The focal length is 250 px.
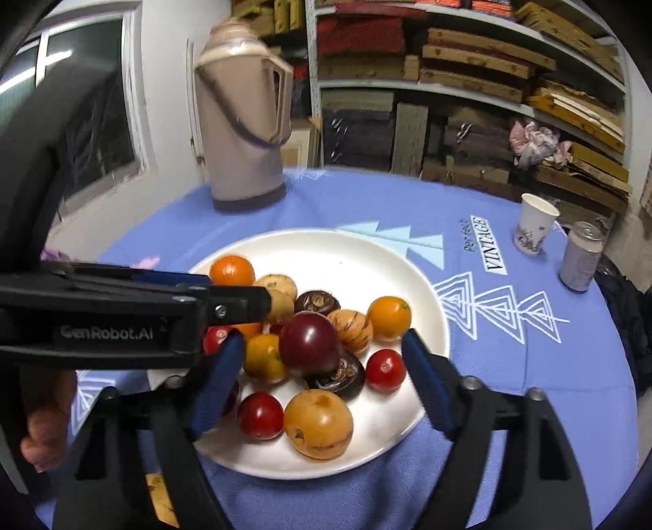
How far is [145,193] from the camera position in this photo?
1082mm

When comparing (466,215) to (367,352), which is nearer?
(367,352)

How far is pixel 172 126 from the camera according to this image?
42.67 inches

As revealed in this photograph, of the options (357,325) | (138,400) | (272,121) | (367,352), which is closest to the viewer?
(138,400)

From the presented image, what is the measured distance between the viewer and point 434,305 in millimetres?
197

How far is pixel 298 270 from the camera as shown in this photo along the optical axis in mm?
286

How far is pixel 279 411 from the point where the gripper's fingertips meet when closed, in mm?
62

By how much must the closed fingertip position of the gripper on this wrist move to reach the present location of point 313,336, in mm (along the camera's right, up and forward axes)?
(-6, -3, 14)

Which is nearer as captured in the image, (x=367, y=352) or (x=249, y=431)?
(x=249, y=431)

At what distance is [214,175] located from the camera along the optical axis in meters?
0.42

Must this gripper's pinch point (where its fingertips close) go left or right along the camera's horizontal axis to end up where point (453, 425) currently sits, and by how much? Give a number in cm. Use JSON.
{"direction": "right", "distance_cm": 4.0}

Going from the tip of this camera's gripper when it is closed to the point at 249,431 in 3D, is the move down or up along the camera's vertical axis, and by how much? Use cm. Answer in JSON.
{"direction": "down", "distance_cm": 6.5}

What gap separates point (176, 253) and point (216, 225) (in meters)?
0.10

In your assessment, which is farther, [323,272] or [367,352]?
[323,272]

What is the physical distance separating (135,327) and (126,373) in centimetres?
21.5

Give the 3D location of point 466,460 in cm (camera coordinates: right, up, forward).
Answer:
(3.7, -4.9, 4.1)

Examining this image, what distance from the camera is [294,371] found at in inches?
5.89

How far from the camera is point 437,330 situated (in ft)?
0.59

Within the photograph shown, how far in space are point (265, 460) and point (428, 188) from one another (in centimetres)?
55.2

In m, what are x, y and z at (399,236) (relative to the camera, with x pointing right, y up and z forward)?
(0.115, 0.048, 0.354)

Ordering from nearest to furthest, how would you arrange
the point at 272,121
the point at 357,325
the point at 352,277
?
the point at 357,325
the point at 352,277
the point at 272,121

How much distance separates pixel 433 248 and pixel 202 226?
0.39 metres

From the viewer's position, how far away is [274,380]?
0.16 metres

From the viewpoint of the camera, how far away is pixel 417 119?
3.417 ft

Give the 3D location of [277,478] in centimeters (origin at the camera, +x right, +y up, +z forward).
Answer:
(-2.4, -11.4, 10.0)

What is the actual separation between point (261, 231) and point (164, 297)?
334 millimetres

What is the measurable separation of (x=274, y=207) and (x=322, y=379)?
366mm
